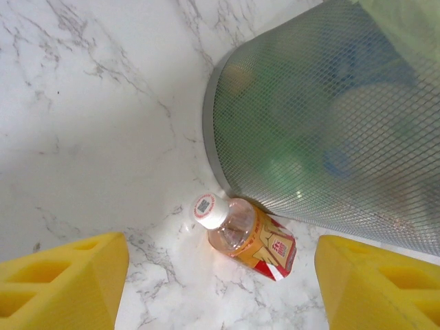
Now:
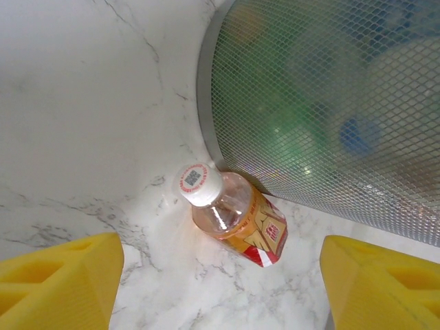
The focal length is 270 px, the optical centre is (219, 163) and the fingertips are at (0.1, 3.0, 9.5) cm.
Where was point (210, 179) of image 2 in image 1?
[217, 206]
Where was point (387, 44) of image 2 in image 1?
[341, 92]
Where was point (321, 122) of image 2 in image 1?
[306, 152]
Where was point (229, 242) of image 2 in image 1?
[239, 258]
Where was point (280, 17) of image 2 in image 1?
[261, 72]
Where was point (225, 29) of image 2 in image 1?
[221, 84]
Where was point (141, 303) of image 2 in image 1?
[170, 315]
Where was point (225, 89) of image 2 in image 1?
[225, 131]
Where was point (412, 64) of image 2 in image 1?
[360, 107]
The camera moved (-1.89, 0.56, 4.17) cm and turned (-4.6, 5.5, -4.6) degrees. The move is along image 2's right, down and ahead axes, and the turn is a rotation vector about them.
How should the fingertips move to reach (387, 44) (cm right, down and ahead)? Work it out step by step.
Same point in image 1: (341, 92)
Lens distortion: small
Without the rotation = (341, 92) rotated by (4.6, -5.5, 4.6) degrees = (319, 80)
Parallax in x = 319 − 387 = -68 px
Pixels from centre = 319 − 219 = 100 px
Depth = (focal length × move right − pixels from centre × move ahead) / parallax = (270 × (-1.89) − 100 × 4.17) / (-68) = (-510.3 − 417) / (-68) = -927.3 / (-68) = 13.6 cm
Right of the camera ≈ 8.6 cm
Down from the camera ≈ -6.1 cm
From the fingertips = (right, down, depth) − fingertips = (8.6, -6.1, 13.6) − (0.1, 3.0, 9.5) = (8.5, -9.1, 4.1) cm
Between the fingers? no
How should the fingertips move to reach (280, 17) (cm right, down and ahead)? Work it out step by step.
Same point in image 1: (261, 72)
Lens distortion: small
Without the rotation = (261, 72) rotated by (4.6, -5.5, 4.6) degrees = (244, 51)
Parallax in x = 244 − 280 = -36 px
Pixels from centre = 244 − 219 = 25 px
Depth = (focal length × move right − pixels from centre × move ahead) / parallax = (270 × (-1.89) − 25 × 4.17) / (-36) = (-510.3 − 104.25) / (-36) = -614.55 / (-36) = 17.1 cm
Right of the camera ≈ 3.9 cm
Down from the camera ≈ -9.4 cm
From the fingertips = (right, down, depth) − fingertips = (3.9, -9.4, 17.1) − (0.1, 3.0, 9.5) = (3.8, -12.4, 7.6) cm
Between the fingers? no
